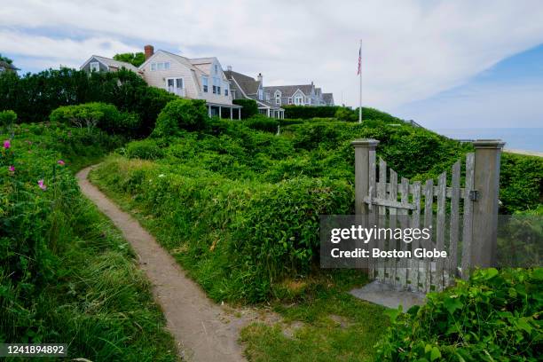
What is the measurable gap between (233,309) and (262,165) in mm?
8235

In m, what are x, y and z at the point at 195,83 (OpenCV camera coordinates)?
(-7.26, -9.30, 36.00)

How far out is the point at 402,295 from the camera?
15.1 ft

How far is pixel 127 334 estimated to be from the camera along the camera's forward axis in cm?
358

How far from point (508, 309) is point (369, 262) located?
320cm

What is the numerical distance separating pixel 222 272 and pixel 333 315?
1635 mm

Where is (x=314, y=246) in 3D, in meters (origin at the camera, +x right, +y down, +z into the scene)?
(0.56, 0.84, 4.86)

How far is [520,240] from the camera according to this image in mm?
4766

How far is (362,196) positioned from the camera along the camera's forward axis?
4988mm

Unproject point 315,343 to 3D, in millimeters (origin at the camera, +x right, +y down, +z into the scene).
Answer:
(432, 1602, 3701)

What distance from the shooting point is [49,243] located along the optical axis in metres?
4.08

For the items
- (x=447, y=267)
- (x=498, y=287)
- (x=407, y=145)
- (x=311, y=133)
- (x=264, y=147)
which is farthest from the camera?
(x=264, y=147)

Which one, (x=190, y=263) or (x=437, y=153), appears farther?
(x=437, y=153)

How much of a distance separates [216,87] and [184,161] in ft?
94.4

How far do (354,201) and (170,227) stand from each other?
354 centimetres

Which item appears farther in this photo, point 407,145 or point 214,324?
point 407,145

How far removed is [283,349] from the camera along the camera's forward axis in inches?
143

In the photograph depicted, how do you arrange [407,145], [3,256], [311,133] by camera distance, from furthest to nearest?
[311,133], [407,145], [3,256]

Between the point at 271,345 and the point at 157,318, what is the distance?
1342 mm

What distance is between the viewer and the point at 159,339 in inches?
149

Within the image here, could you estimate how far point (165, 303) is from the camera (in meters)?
4.61

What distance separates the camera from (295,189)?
504cm
